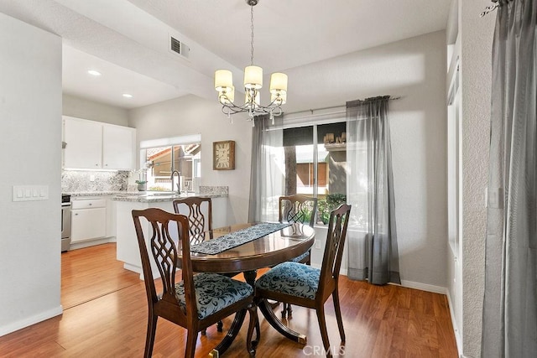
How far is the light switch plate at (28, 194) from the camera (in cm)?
216.8
